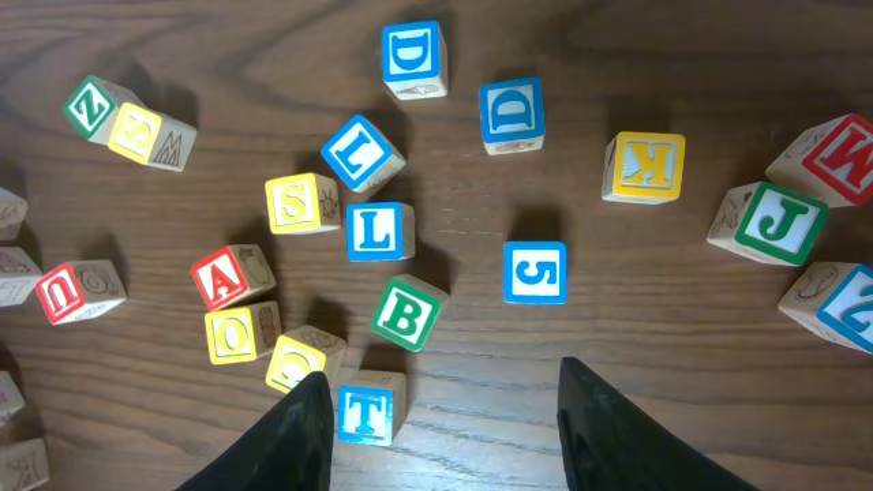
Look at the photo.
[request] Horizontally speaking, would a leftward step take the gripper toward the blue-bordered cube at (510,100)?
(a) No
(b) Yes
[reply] a
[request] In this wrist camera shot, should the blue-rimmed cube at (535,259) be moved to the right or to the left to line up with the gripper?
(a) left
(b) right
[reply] a
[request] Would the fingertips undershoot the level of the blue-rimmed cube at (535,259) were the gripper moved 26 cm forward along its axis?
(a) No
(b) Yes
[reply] a
